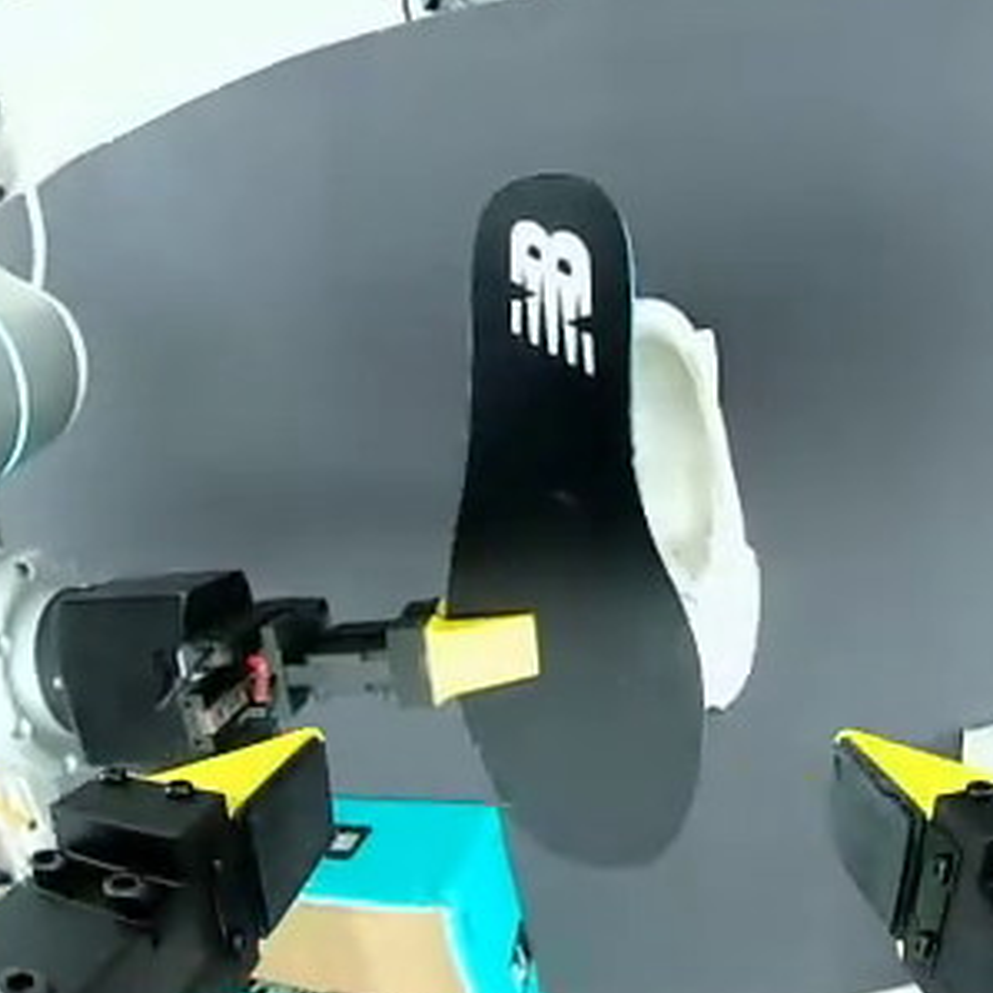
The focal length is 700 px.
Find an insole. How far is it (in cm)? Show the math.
Position in the image: (586, 745)
Edge pixels: (452, 543), (642, 511)
Span in the image = sqrt((642 - 452)^2 + (543 - 511)^2) = 193 px
Actual span: about 6.7 cm
Depth = focal length * actual span / span in the image = 700 * 6.7 / 193 = 24.3 cm
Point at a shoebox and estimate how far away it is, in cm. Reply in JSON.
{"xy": [396, 984], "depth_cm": 58.7}
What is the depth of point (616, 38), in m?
0.499
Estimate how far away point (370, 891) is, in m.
0.427
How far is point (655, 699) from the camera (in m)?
0.240
